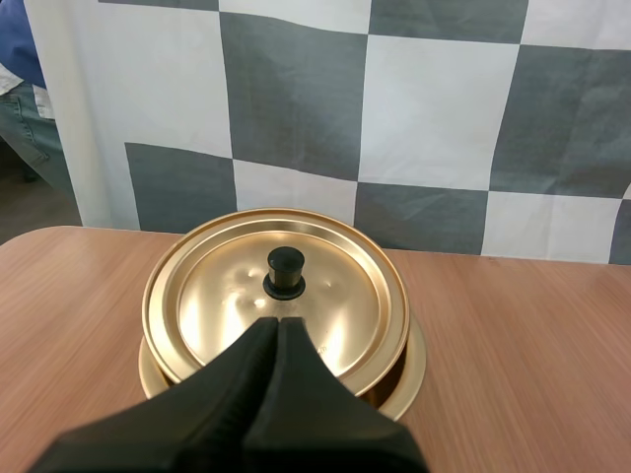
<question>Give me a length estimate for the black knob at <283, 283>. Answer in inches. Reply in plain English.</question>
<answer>From one end to the other, the black knob at <283, 283> is roughly 1.3 inches.</answer>
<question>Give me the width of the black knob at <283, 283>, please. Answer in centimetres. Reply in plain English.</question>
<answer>The real-world width of the black knob at <283, 283> is close to 2.0 centimetres.</answer>
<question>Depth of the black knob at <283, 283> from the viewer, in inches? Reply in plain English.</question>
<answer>Measured from the camera, the black knob at <283, 283> is 9.4 inches away.</answer>
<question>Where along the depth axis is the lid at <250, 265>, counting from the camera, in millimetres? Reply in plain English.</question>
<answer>The depth of the lid at <250, 265> is 270 millimetres.</answer>
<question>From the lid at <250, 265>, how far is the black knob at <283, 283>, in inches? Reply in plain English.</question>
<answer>From the lid at <250, 265> to the black knob at <283, 283> it is 1.7 inches.</answer>
